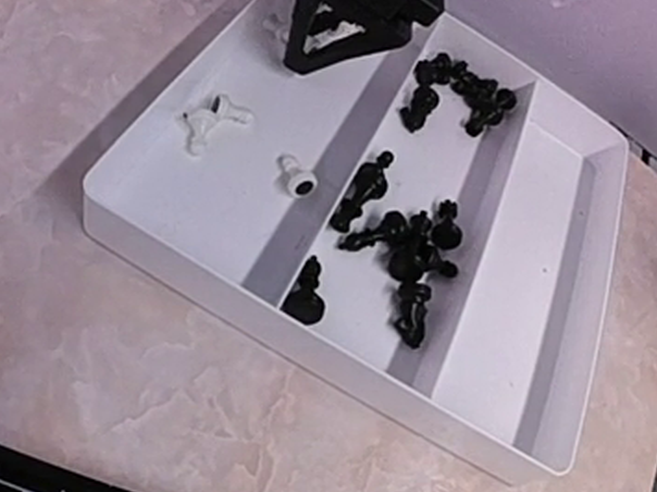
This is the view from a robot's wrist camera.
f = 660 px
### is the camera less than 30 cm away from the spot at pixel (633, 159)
No

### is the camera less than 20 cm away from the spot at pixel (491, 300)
No

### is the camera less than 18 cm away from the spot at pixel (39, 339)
No

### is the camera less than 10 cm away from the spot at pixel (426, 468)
No

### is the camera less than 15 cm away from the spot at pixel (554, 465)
No

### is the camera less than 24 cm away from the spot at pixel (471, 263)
No

